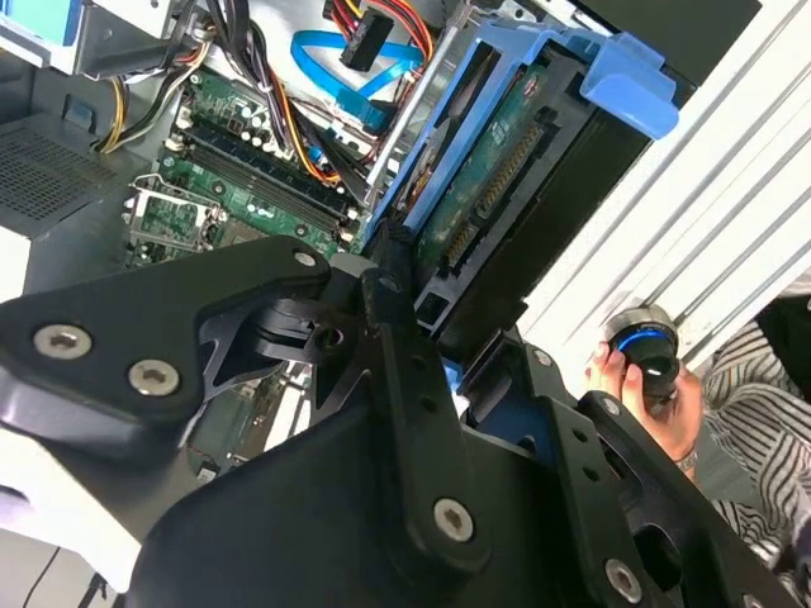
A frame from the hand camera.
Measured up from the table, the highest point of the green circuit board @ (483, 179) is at 29.7 cm.
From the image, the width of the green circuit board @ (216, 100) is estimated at 3.2 cm.
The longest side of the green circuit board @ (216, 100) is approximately 5.0 cm.
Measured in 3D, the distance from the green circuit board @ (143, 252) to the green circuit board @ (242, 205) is 10.5 cm.
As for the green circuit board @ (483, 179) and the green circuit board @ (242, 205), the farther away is the green circuit board @ (242, 205).
